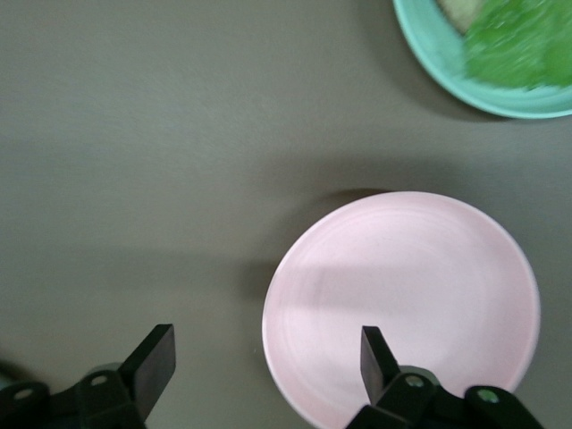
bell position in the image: bell not visible
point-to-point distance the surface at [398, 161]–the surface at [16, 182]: 29 centimeters
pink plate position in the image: [402, 295]
